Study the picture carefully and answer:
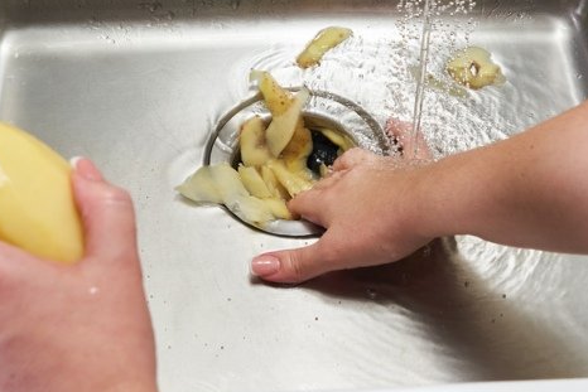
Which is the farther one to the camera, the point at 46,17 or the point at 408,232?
the point at 46,17

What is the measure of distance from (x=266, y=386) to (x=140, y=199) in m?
0.21

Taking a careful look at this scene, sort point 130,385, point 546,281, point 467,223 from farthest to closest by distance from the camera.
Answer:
point 546,281, point 467,223, point 130,385

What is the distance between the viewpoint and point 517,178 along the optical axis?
618mm

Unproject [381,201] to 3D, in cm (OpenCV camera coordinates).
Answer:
(7, 0, 74)

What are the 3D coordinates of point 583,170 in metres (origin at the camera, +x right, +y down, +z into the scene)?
(0.18, -0.02, 0.57)

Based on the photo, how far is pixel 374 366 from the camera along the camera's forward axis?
76 cm

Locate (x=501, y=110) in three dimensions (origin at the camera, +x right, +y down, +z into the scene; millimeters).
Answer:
(198, -82, 898)

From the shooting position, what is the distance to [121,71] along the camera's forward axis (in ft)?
3.04

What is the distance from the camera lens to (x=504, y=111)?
0.90 meters

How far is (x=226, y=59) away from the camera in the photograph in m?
0.94

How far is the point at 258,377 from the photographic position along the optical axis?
761mm

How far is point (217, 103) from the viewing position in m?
0.91

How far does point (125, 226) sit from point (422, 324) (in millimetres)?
400

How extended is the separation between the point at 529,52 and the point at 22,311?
26.0 inches

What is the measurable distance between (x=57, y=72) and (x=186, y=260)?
0.80 feet

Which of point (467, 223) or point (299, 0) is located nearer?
point (467, 223)

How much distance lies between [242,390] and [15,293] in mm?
376

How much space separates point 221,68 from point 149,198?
0.16 metres

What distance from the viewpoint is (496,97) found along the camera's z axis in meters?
0.90

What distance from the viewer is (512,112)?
897 mm

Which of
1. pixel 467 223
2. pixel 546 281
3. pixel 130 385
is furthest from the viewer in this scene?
pixel 546 281

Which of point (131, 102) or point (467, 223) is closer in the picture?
point (467, 223)
